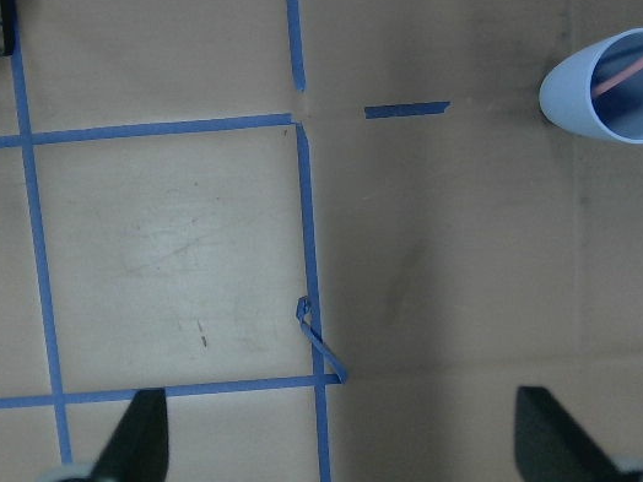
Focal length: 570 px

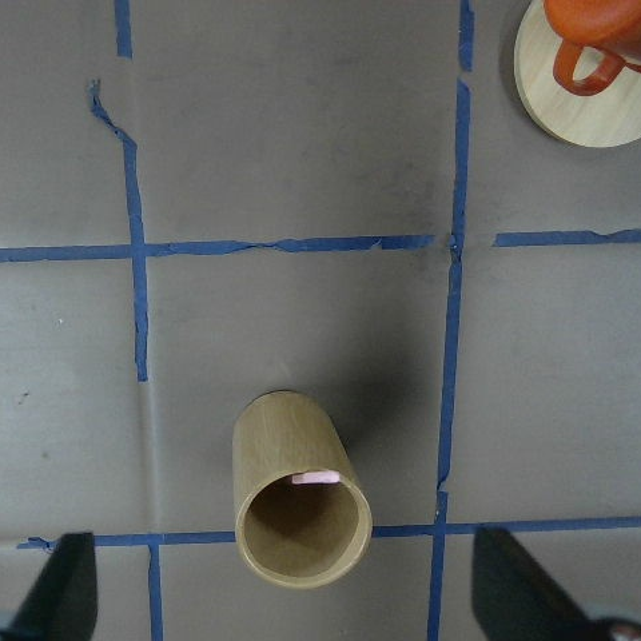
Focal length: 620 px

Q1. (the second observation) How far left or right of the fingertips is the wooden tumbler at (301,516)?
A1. 3.4 cm to the right.

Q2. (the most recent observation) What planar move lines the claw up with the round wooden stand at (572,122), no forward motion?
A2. 22.3 cm to the right, then 17.1 cm up.

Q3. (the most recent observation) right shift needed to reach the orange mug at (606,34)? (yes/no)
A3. Yes.

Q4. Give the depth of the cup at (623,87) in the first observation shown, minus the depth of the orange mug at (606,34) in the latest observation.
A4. 16.9 cm.

